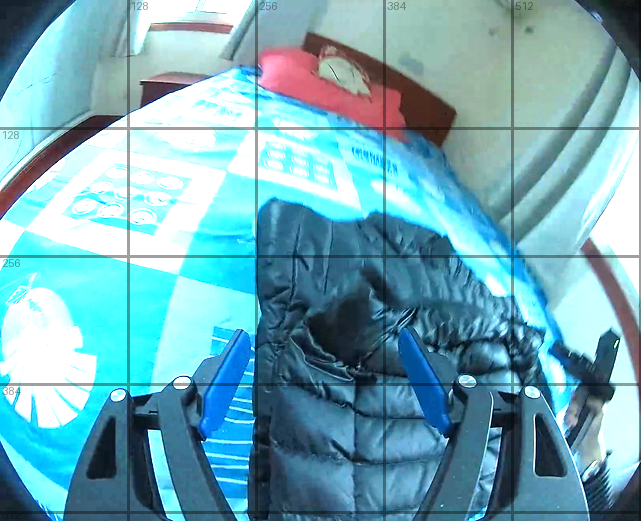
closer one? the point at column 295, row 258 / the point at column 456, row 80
Closer: the point at column 295, row 258
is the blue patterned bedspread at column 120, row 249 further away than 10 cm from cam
yes
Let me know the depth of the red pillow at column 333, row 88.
It's roughly 93.9 cm from the lens.
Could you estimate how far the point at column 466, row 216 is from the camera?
The depth is 75.0 cm.
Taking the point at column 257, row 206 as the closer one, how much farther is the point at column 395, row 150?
58.2 cm more distance.
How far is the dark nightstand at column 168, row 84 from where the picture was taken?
About 84.7 cm from the camera.
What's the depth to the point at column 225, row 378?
Its depth is about 7.9 cm.
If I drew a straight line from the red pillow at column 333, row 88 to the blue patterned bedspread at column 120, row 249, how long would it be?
Around 115.1 cm, point to point.
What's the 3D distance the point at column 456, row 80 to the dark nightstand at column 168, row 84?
It's about 184.7 cm.
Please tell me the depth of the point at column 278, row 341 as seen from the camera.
It's 16.9 cm away.
